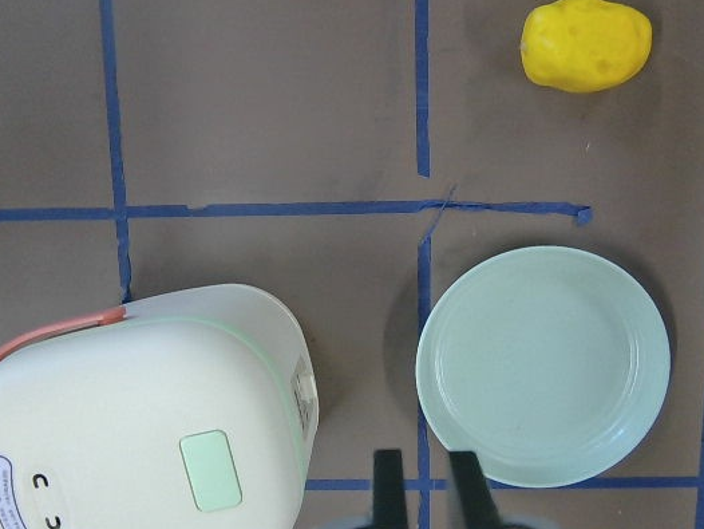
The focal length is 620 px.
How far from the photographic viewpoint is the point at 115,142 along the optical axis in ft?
1.633

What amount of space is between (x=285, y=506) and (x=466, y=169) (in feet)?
0.913

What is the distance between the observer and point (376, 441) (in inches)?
20.57

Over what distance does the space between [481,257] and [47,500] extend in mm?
333

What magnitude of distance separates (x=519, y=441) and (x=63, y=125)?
0.445 m

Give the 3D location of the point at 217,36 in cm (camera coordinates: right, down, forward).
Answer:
(-10.3, -17.4, 47.7)

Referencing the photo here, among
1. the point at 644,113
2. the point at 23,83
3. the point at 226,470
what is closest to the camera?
the point at 226,470

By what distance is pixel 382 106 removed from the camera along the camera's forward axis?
47.7cm

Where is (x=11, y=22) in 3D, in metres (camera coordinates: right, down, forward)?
(-0.262, -0.187, 0.487)

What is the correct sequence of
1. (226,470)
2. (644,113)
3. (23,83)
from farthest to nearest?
(23,83), (644,113), (226,470)

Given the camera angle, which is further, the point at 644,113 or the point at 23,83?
the point at 23,83

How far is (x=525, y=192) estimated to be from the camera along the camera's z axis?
1.573 ft

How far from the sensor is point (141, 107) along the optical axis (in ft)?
1.611

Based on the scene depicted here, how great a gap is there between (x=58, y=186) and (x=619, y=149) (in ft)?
1.457

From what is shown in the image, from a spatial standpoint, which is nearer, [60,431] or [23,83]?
[60,431]

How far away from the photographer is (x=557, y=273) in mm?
473

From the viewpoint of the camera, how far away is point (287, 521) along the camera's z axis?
0.349m

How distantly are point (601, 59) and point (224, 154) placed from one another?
0.286m

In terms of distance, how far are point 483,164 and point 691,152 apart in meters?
0.160

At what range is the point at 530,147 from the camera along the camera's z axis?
473mm

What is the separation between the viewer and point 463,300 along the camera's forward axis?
0.480 metres

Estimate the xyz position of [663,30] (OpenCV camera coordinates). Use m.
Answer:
(0.234, -0.176, 0.452)
